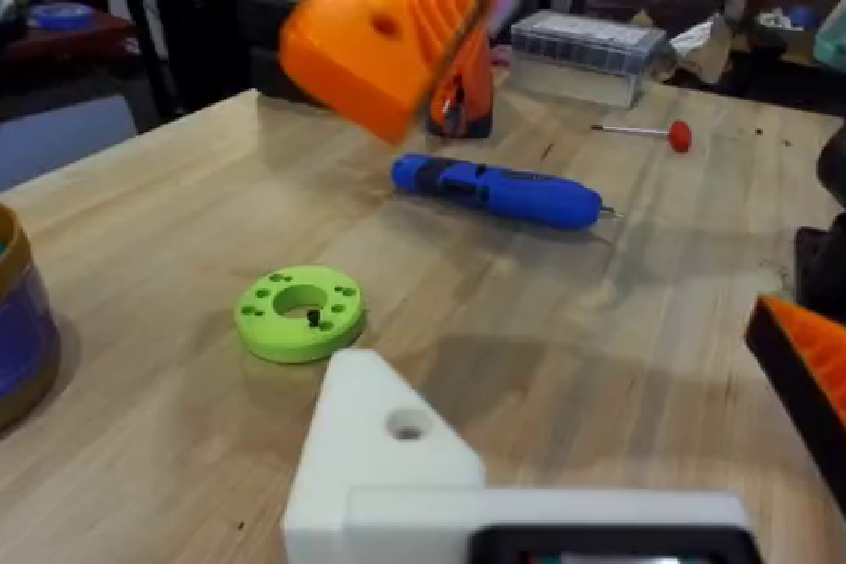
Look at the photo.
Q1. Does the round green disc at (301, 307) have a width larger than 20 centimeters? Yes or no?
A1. no

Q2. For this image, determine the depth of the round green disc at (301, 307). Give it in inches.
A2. 16.7

